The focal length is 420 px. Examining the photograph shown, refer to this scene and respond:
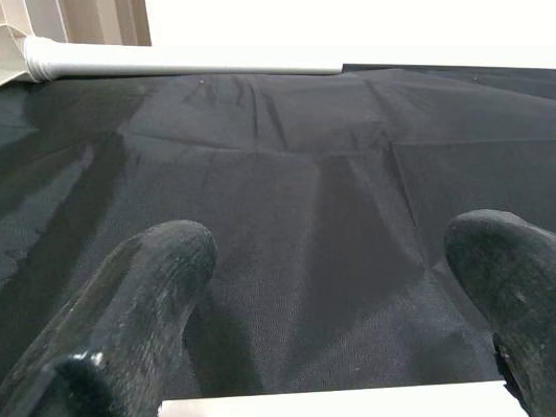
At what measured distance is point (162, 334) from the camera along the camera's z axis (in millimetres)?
73

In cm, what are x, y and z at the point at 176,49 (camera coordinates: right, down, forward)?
(-12.4, -19.4, 51.9)

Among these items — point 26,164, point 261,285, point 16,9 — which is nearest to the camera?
point 261,285

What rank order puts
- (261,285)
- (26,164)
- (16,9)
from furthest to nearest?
(16,9), (26,164), (261,285)

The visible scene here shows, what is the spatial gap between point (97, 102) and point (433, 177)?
0.326 m

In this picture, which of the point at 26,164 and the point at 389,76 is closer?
the point at 26,164

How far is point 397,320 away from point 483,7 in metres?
0.494

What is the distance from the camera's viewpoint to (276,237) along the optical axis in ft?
0.837

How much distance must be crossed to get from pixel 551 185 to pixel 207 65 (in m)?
0.397

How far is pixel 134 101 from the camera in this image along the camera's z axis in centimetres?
43.3

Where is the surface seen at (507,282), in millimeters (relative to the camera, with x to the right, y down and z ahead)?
(43, 14, 78)

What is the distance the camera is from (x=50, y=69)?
486 mm

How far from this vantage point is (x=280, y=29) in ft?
1.768

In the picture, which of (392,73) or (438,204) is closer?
(438,204)

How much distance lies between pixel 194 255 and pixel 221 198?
201 millimetres

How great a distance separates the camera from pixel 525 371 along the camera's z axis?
7.2cm

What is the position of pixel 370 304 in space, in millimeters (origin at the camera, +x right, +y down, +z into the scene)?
(45, 47, 210)

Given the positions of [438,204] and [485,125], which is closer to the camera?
[438,204]

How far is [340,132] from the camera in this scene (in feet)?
1.260

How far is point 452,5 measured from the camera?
52.4 centimetres

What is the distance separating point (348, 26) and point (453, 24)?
5.38 inches

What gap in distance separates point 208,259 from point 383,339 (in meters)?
0.121

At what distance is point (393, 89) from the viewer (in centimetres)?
47.0
